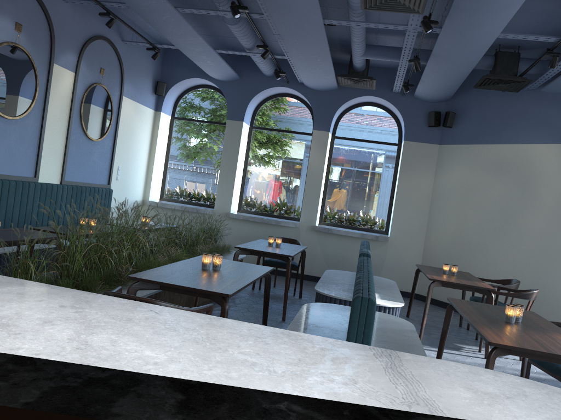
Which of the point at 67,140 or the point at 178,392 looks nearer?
the point at 178,392

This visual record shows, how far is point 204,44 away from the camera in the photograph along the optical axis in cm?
703

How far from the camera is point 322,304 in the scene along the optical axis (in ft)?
15.1

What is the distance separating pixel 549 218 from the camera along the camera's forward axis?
6679mm

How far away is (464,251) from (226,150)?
447 cm

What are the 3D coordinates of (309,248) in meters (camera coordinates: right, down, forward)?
(0.51, 0.68, 8.68)

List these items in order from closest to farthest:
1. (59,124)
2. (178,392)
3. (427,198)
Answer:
(178,392) → (59,124) → (427,198)

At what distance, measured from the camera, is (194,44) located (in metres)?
6.94

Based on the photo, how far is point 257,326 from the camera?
1093 millimetres

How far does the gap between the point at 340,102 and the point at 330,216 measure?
210cm

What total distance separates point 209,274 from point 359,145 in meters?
6.00

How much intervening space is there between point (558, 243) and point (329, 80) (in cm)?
415

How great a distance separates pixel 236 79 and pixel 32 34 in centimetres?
382

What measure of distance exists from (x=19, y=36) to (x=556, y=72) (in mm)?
6528

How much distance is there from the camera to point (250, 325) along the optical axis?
1097mm

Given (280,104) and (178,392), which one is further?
(280,104)

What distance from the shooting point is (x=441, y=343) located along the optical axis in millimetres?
4162

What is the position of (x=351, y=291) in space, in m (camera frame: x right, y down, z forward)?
(0.82, 0.93, 5.54)

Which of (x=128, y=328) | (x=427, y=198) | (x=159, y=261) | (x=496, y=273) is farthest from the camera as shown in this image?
(x=427, y=198)

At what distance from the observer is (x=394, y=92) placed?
27.5 ft

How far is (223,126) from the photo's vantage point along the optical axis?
373 inches

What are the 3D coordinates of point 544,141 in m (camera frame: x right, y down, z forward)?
(3.72, -0.96, 6.85)

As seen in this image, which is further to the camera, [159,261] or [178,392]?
[159,261]
